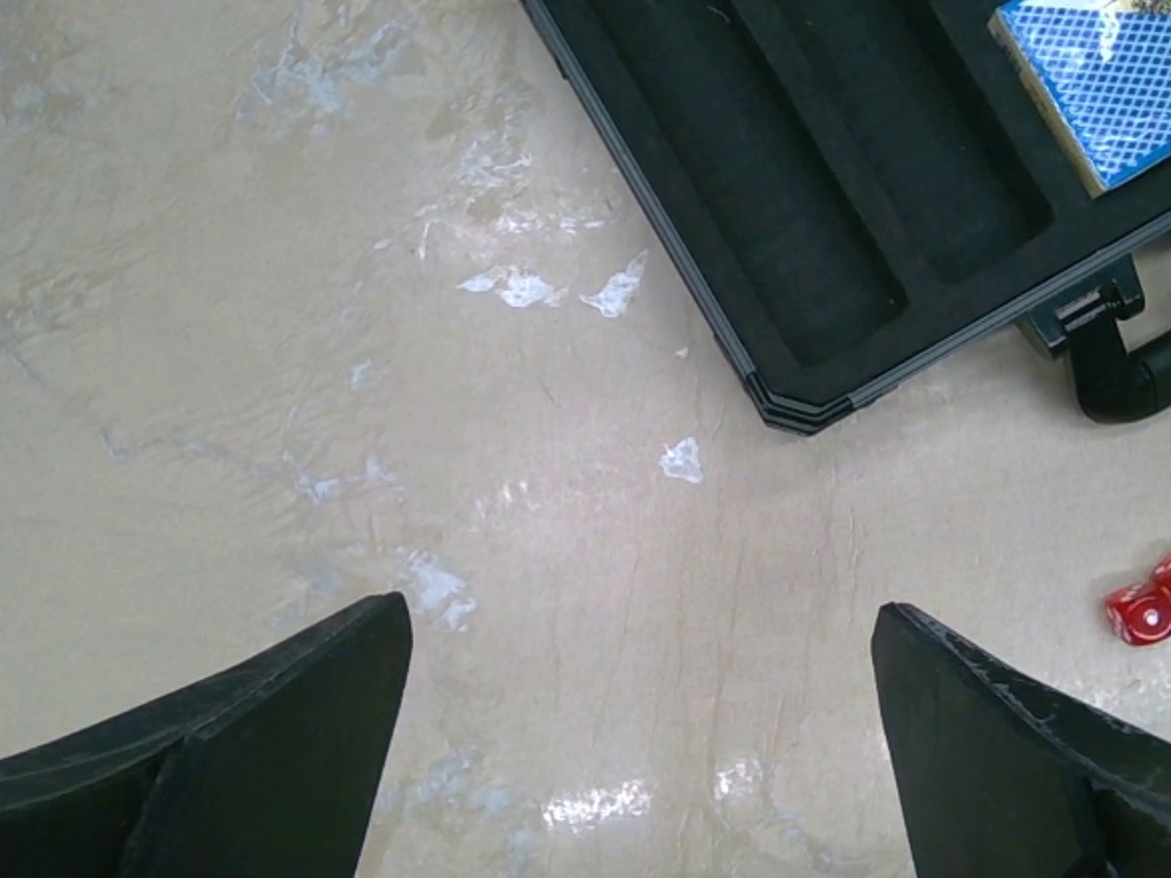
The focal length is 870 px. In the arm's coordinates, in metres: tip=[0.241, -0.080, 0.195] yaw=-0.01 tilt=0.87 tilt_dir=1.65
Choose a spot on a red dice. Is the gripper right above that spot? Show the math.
Red dice: at (1141, 608)
Going straight down, the gripper lands at: (709, 547)
Offset right in the image ≈ 0.155 m
Offset up in the image ≈ -0.019 m
Image right, in the arm's axes = (cos(yaw), sin(yaw)) = (cos(-0.01), sin(-0.01)) = (1.000, -0.010)
Image up, in the arm's axes = (-sin(yaw), cos(yaw)) = (0.010, 1.000)
Move = offset right × image right + offset up × image up = 0.155 × (1.000, -0.010) + (-0.019) × (0.010, 1.000) = (0.155, -0.021) m
New position = tip + move = (0.241, -0.080) + (0.155, -0.021) = (0.396, -0.101) m
Length of the move = √(0.155² + (-0.021)²) = 0.156 m
Lined up (within 0.02 m)? 0.156 ≥ 0.02, so no
